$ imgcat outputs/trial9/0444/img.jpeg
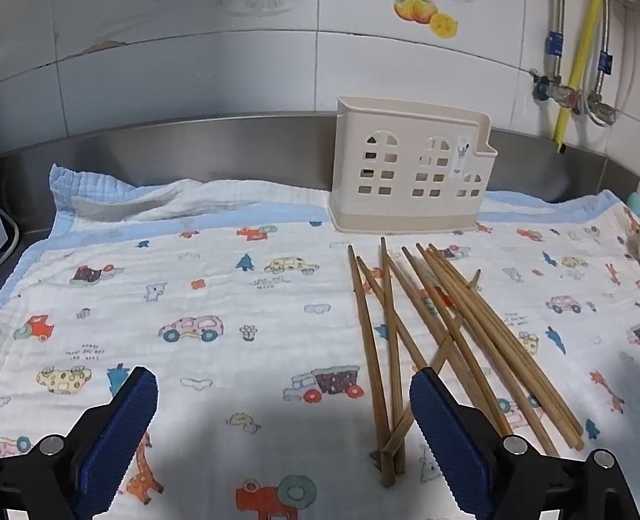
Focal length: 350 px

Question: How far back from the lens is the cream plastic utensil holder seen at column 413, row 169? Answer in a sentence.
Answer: Along the camera's viewing axis, the cream plastic utensil holder seen at column 413, row 169 is 0.363 m out.

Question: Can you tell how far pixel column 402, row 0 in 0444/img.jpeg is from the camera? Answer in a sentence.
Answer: In camera coordinates, pixel column 402, row 0 in 0444/img.jpeg has a depth of 0.362 m.

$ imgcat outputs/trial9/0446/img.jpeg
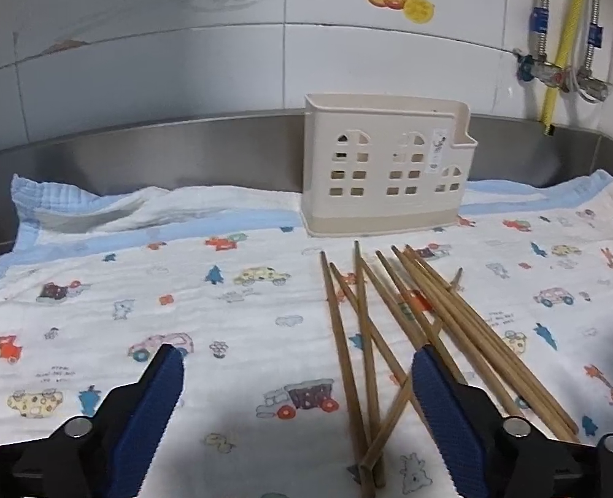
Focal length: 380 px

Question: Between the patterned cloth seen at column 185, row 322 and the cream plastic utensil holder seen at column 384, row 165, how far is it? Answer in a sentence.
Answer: The Euclidean distance from the cream plastic utensil holder seen at column 384, row 165 to the patterned cloth seen at column 185, row 322 measures 0.242 m.

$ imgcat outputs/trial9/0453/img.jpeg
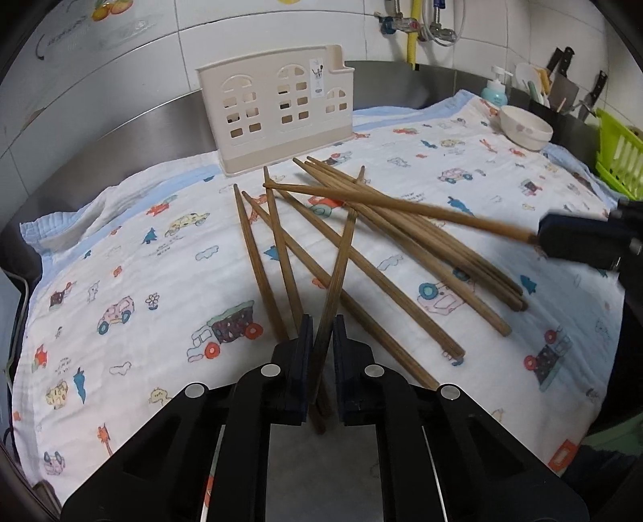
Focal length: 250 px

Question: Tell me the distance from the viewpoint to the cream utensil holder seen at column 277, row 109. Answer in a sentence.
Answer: The cream utensil holder seen at column 277, row 109 sits 0.242 m from the camera.

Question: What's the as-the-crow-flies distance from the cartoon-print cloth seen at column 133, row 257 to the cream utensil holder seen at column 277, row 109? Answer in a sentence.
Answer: A string stretched from the cartoon-print cloth seen at column 133, row 257 to the cream utensil holder seen at column 277, row 109 would measure 0.224 m.

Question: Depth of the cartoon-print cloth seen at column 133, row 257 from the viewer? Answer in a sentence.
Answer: Relative to the camera, the cartoon-print cloth seen at column 133, row 257 sits at a depth of 0.193 m.

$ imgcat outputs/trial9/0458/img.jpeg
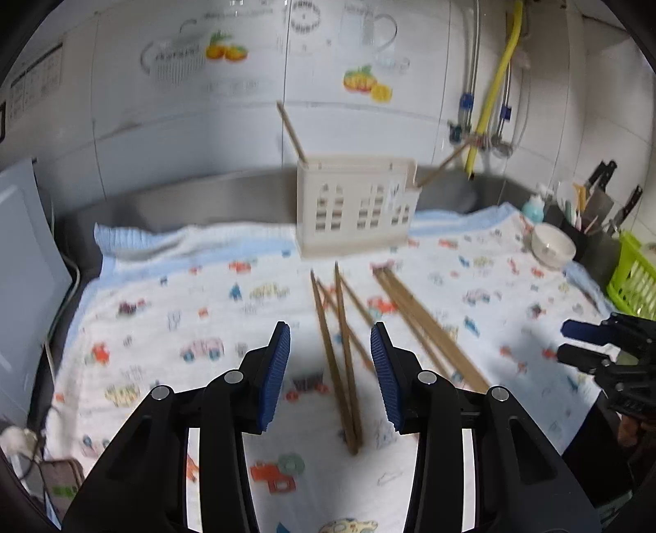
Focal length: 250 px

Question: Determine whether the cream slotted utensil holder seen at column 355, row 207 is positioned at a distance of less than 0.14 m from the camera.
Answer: no

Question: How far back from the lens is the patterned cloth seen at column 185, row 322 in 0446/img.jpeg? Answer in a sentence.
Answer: The camera depth at the patterned cloth seen at column 185, row 322 in 0446/img.jpeg is 0.293 m.

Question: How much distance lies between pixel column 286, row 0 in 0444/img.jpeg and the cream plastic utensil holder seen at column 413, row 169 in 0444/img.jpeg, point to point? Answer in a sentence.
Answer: distance from pixel column 286, row 0 in 0444/img.jpeg to the cream plastic utensil holder seen at column 413, row 169 in 0444/img.jpeg is roughly 0.253 m

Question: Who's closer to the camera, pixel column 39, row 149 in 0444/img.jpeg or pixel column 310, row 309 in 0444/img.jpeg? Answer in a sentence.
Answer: Looking at pixel column 39, row 149 in 0444/img.jpeg and pixel column 310, row 309 in 0444/img.jpeg, what sits nearer the lens is pixel column 310, row 309 in 0444/img.jpeg.

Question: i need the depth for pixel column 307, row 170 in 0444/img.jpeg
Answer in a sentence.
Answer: In camera coordinates, pixel column 307, row 170 in 0444/img.jpeg has a depth of 0.444 m.

